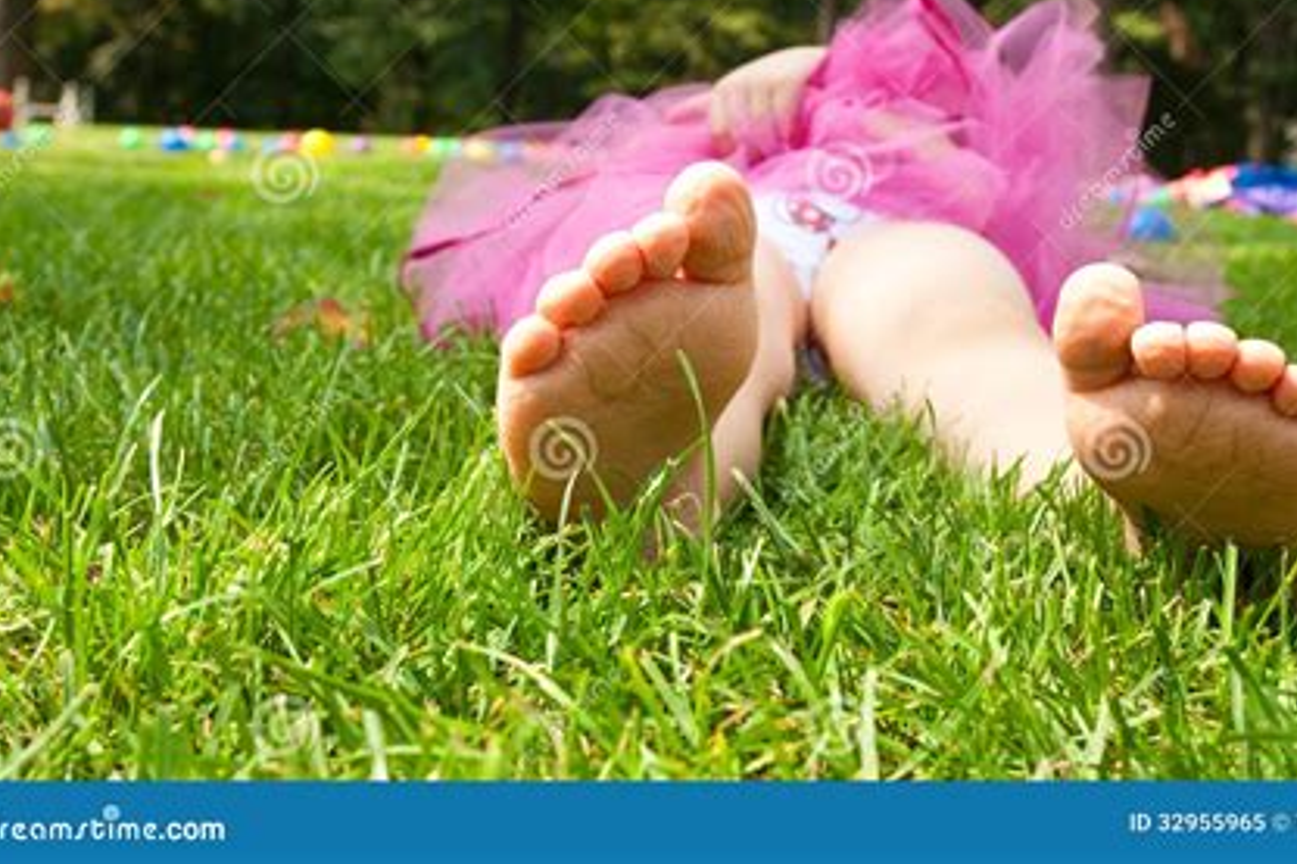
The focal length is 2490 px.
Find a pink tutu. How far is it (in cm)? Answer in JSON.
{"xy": [846, 141], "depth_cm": 154.3}
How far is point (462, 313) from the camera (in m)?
1.513
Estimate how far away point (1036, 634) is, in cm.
96.7
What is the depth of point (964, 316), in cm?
131.1
